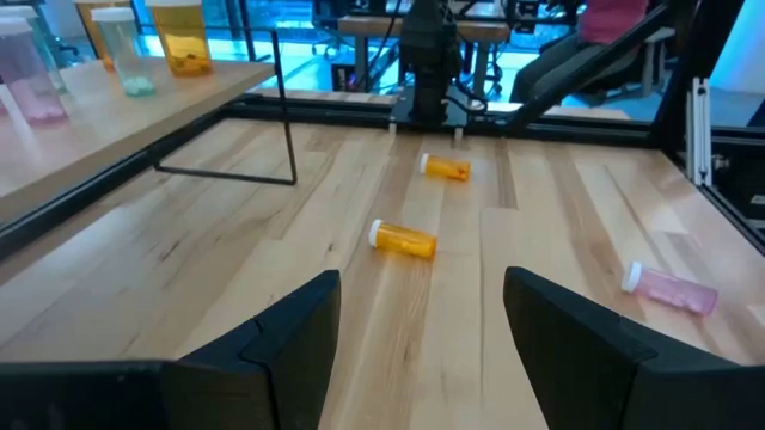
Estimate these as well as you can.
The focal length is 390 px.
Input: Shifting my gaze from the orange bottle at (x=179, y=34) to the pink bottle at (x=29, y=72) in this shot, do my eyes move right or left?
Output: left
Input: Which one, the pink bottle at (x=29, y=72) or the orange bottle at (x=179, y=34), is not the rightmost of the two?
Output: the pink bottle
